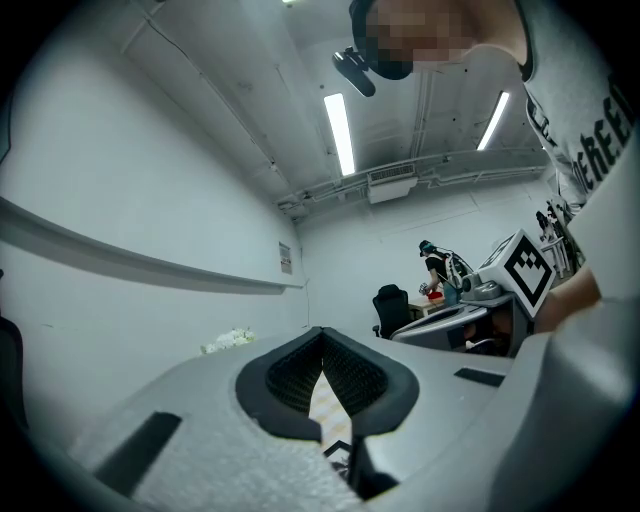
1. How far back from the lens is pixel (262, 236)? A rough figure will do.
2.1 m.
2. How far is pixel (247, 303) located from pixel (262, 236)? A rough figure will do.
1.0 m.
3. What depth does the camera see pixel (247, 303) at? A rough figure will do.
1.7 m.
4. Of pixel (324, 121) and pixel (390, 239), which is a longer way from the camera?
Pixel (390, 239).
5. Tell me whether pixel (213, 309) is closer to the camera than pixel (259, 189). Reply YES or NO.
YES.
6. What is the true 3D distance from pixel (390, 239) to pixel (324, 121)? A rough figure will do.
2.4 m.
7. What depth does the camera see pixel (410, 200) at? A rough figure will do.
3.0 m.
